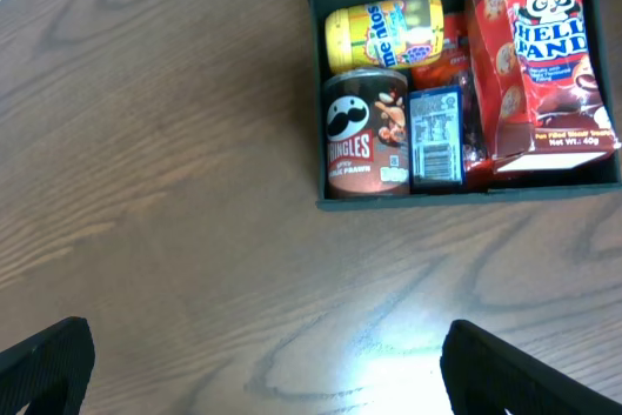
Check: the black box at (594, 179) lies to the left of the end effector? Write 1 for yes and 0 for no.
0
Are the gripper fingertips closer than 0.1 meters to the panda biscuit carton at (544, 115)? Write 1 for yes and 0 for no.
0
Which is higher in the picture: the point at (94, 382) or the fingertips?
the fingertips
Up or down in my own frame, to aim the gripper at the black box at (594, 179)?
down
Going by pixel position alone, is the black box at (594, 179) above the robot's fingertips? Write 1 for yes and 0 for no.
1
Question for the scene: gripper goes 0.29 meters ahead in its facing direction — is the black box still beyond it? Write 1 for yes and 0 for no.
0
